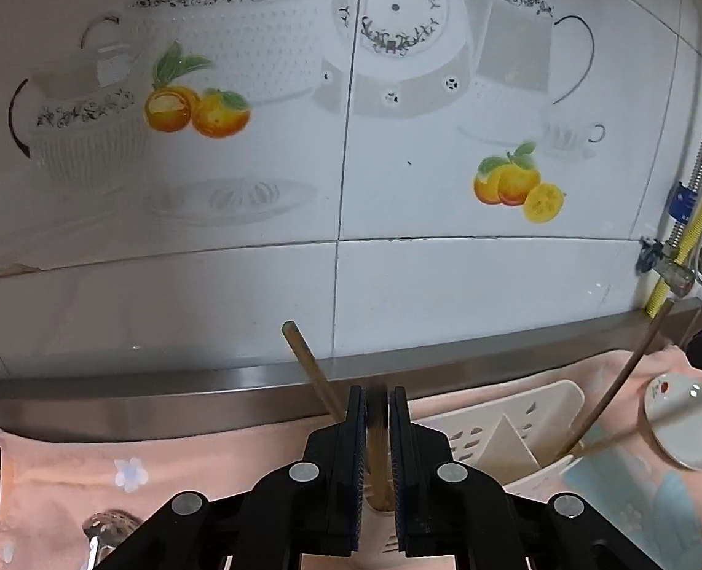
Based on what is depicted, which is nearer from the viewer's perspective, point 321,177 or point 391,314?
point 321,177

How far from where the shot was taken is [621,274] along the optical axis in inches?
14.62

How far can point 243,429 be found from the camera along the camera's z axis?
1.004 ft

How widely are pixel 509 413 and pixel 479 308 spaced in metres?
0.11

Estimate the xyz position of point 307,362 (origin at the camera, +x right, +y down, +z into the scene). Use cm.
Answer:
(-2.4, 4.1, 19.8)

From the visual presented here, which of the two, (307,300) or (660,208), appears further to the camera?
(660,208)

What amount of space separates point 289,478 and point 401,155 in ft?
0.72

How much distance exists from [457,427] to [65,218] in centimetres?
31.6

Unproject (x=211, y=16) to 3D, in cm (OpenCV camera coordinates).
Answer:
(-8.2, -15.4, 16.6)

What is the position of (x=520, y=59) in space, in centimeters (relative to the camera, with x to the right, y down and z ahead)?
(11.8, -16.5, 21.7)

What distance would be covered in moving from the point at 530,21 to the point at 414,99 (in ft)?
0.37

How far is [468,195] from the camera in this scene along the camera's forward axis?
27.2 cm

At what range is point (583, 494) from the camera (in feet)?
1.02

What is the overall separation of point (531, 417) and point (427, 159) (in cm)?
22.4

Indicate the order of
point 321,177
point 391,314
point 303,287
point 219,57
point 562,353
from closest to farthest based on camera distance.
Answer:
point 219,57
point 321,177
point 303,287
point 391,314
point 562,353

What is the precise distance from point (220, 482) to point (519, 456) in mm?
260

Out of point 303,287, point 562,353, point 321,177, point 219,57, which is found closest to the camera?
point 219,57

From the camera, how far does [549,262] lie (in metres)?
0.33

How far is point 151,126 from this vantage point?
0.19 meters

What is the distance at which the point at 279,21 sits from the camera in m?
0.18

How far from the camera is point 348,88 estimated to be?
8.31 inches

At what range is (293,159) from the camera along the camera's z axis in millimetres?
229

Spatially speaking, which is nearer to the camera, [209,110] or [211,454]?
[209,110]
